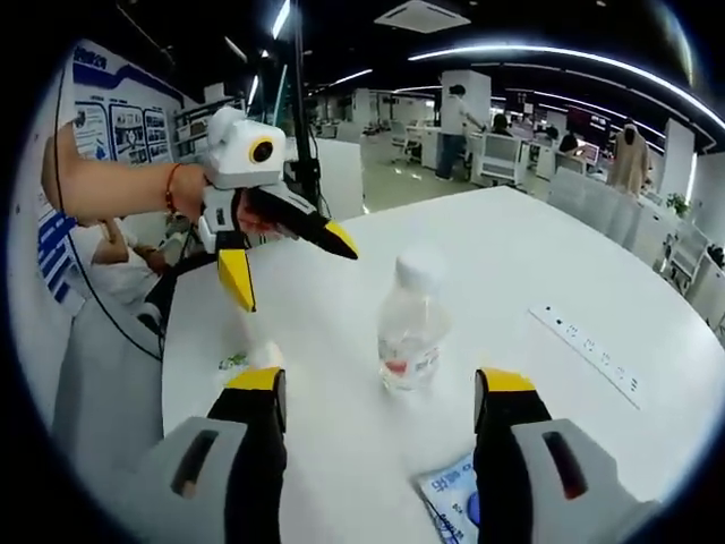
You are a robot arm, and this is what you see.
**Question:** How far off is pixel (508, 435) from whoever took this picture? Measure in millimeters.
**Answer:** Around 50 millimeters

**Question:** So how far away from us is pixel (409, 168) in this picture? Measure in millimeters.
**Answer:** Around 4131 millimeters

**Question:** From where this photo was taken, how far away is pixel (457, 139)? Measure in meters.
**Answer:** Around 3.121 meters

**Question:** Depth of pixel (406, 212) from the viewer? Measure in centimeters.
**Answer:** Around 63.5 centimeters

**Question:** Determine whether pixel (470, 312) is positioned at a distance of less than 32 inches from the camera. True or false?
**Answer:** True

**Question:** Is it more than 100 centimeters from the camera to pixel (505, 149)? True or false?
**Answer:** True

